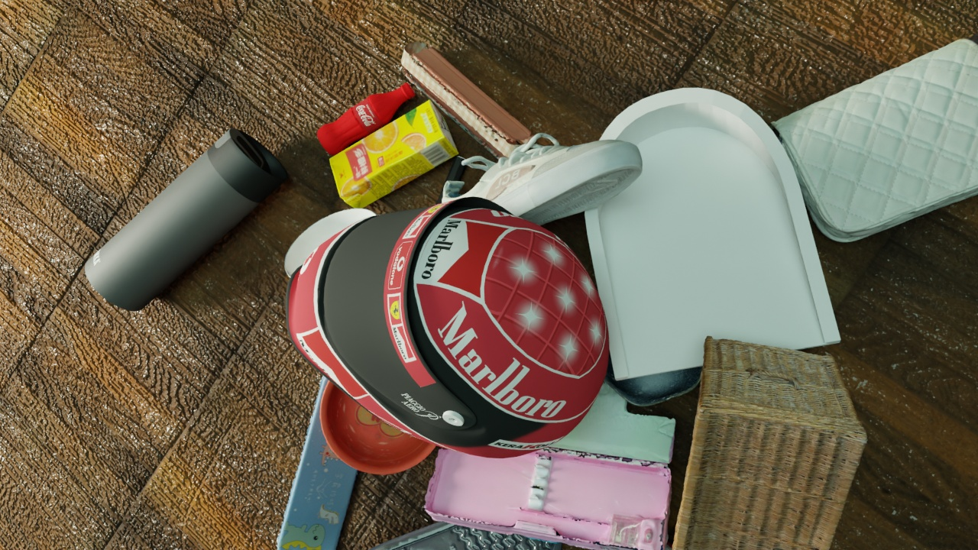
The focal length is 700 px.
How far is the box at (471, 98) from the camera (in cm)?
76.9
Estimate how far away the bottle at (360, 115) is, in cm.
79.4
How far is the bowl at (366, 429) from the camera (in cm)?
73.7
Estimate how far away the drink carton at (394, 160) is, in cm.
77.4
